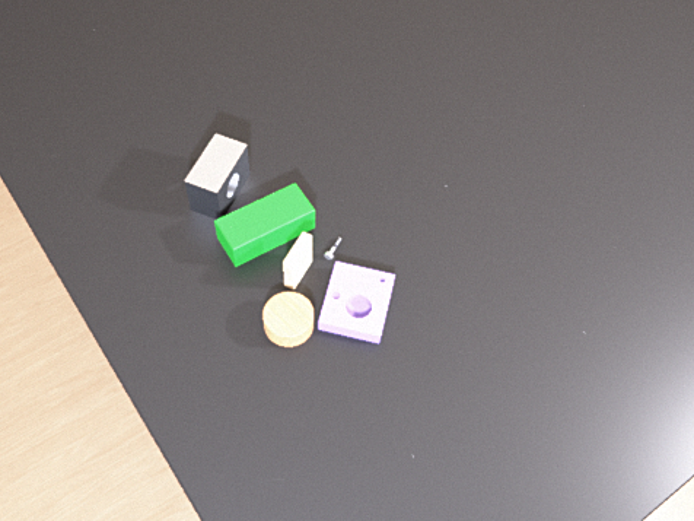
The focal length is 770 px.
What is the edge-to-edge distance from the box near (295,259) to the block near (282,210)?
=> 2.6 cm.
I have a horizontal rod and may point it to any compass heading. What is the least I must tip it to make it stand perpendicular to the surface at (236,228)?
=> 90°.
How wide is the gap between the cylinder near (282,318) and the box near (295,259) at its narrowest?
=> 1.5 cm.
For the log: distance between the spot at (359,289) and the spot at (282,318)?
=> 8.9 cm.
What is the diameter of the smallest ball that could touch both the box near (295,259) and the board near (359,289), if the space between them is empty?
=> 2.8 cm.
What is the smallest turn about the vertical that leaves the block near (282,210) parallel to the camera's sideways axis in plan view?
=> 32°.
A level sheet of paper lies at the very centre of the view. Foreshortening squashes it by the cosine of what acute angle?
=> 31°.
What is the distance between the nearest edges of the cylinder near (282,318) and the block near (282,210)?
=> 6.3 cm.
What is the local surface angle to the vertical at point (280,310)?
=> 90°.
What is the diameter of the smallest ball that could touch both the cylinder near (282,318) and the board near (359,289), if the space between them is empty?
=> 0.6 cm.
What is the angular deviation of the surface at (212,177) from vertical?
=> 90°.
